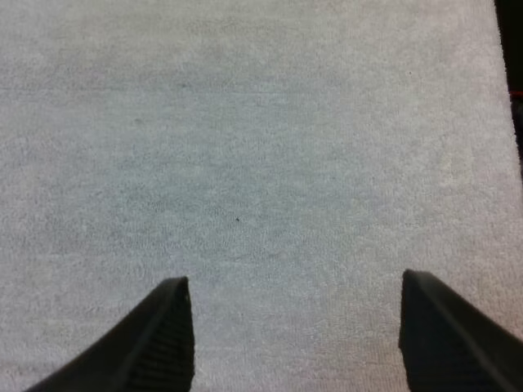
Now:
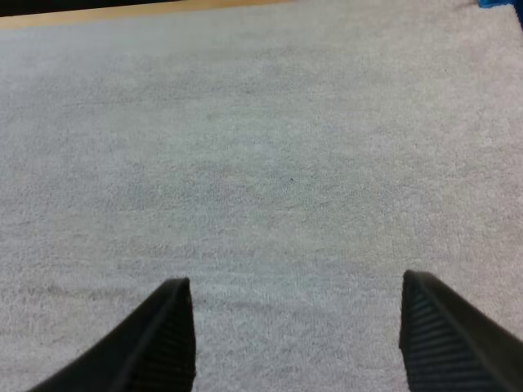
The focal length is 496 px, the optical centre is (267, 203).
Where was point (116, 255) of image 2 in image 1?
[39, 318]
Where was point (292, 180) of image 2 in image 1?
[238, 220]
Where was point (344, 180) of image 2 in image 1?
[295, 224]
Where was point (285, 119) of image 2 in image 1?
[229, 131]
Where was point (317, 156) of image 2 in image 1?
[266, 187]
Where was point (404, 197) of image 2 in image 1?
[358, 250]
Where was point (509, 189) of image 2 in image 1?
[466, 246]
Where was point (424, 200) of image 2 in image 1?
[379, 255]
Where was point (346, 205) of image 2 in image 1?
[297, 258]
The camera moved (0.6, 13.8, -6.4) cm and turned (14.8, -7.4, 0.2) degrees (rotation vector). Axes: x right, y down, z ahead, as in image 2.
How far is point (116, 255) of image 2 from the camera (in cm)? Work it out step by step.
Match in image 1: (39, 318)
Lens distortion: small
Without the rotation = (39, 318) rotated by (-14.8, 7.4, -0.2) degrees = (96, 456)
Parallax in y = 456 - 255 = 201 px
Pixels from centre = 456 - 203 = 253 px
Depth = (focal length · move down - pixels from centre · move ahead) / parallax = (496 · 13.8 - 253 · (-6.4)) / 201 = (6844.8 - (-1619.2)) / 201 = 8464 / 201 = 42.1 cm
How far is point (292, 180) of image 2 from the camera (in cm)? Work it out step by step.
Match in image 1: (238, 220)
Lens distortion: small
Without the rotation = (238, 220) rotated by (-14.8, 7.4, -0.2) degrees = (303, 353)
Parallax in y = 353 - 180 = 173 px
Pixels from centre = 353 - 203 = 150 px
Depth = (focal length · move down - pixels from centre · move ahead) / parallax = (496 · 13.8 - 150 · (-6.4)) / 173 = (6844.8 - (-960)) / 173 = 7804.8 / 173 = 45.1 cm
